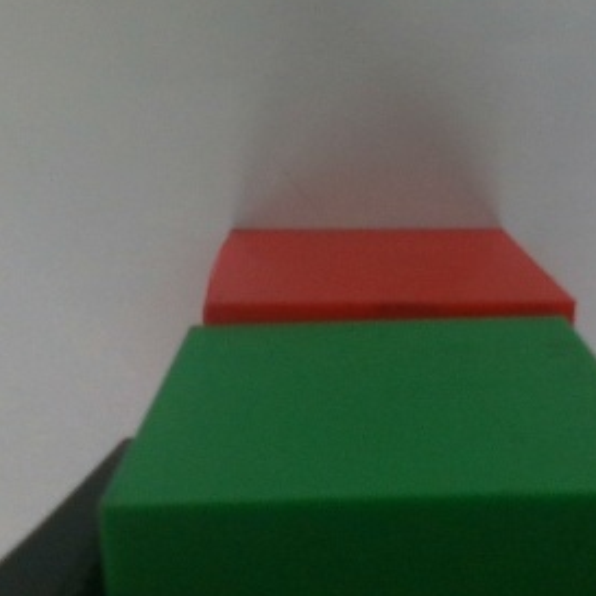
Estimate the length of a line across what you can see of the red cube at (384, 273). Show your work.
Physical span: about 5.0 cm
Edges: (210, 276), (544, 272)
Span in the image = sqrt((544 - 210)^2 + (276 - 272)^2) = 334 px
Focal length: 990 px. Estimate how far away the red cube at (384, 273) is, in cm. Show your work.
Depth = focal length * physical span / span in the image = 990 * 5.0 / 334 = 14.8 cm
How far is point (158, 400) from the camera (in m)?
0.105
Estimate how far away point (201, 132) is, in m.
0.166
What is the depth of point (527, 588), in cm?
8.4
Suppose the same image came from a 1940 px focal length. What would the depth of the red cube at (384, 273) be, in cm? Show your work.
Depth = focal length * physical span / span in the image = 1940 * 5.0 / 334 = 29.0 cm
